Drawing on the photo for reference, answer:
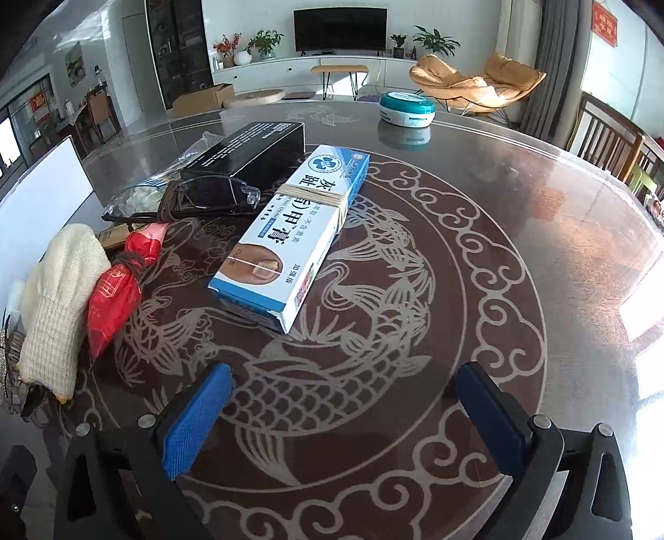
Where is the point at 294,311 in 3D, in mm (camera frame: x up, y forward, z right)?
(-20, 124, -18)

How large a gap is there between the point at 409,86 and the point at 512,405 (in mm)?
2772

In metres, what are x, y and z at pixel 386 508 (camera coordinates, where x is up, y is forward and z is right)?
(-0.094, 0.073, 0.021)

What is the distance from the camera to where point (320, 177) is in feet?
0.55

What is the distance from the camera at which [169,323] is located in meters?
0.13

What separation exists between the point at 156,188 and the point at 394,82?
264.4 cm

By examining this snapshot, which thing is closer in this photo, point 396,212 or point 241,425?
point 241,425

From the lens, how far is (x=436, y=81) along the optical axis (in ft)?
4.00

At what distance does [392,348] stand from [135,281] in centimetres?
15.2

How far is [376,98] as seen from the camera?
2.02 m

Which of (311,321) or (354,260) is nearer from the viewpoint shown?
(311,321)

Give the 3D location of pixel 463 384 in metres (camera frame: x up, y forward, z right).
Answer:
(-0.048, 0.097, 0.056)

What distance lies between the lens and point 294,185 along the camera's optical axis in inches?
6.25

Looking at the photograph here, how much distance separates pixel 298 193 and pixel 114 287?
125mm

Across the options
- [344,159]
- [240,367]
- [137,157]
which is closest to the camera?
[240,367]

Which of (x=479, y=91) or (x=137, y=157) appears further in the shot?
(x=479, y=91)

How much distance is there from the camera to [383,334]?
0.12 metres

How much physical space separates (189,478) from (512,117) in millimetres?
2895

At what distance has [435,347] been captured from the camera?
0.388ft

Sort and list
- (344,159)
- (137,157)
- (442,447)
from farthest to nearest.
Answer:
(137,157), (344,159), (442,447)

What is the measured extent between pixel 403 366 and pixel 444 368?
0.066 ft

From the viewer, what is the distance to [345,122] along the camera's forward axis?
0.995 feet

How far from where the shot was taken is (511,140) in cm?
30.5
